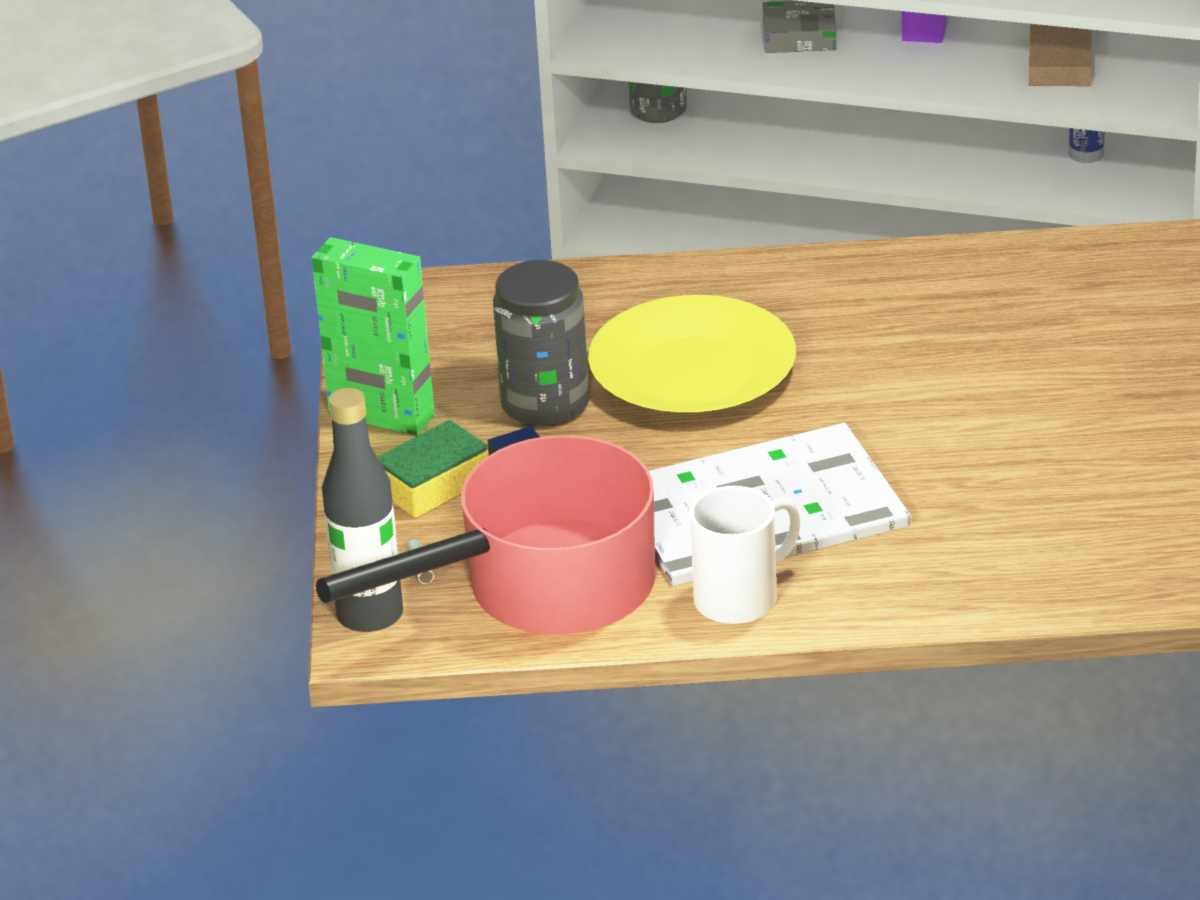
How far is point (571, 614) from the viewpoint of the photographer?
3309 mm

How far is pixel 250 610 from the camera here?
14.467ft

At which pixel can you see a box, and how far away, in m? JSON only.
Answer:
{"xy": [375, 331], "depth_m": 3.524}

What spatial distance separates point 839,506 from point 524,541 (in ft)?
0.943

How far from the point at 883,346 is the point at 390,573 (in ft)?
2.158

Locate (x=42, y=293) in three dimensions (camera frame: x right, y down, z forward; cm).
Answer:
(-73.4, -20.6, 498.4)

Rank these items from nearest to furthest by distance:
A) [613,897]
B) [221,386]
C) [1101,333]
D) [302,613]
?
[1101,333] < [613,897] < [302,613] < [221,386]

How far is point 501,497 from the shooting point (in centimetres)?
341.1

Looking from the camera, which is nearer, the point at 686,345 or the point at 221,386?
the point at 686,345

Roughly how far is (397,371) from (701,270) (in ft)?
1.294

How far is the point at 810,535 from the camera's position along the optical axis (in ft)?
11.158

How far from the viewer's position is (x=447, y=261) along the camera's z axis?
499.8cm

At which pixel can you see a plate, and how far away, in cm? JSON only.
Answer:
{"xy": [692, 353], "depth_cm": 365.9}

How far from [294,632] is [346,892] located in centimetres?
45.5

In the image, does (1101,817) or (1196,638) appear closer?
(1196,638)

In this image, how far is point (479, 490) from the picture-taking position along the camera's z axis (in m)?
3.380

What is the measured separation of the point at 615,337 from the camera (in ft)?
12.019

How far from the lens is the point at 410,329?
3.512 metres

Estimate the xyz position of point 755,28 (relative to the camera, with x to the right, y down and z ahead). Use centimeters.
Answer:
(19.0, -51.4, 461.9)
